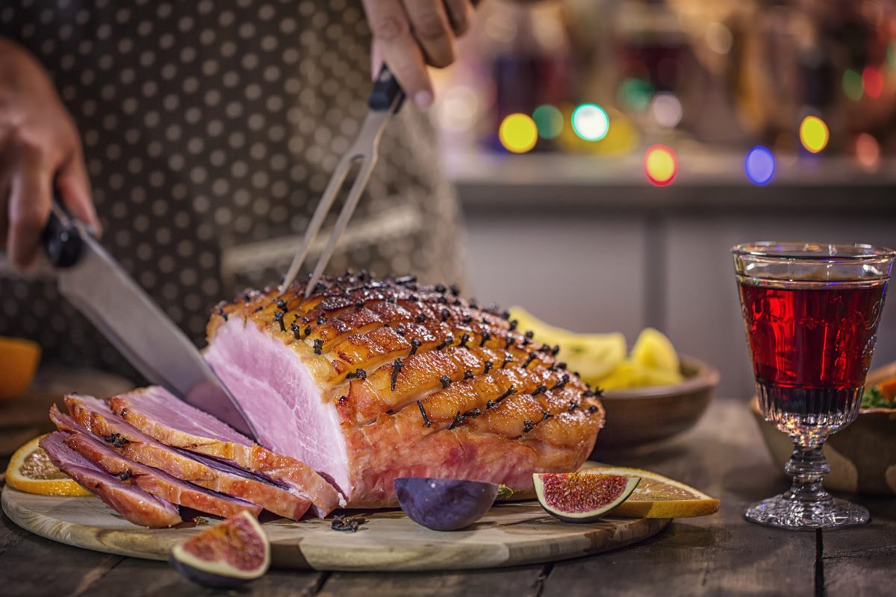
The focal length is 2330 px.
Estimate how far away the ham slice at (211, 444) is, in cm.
124.8
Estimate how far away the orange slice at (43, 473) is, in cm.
129.4
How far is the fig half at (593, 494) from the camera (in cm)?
123.7
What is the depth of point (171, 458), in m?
1.241
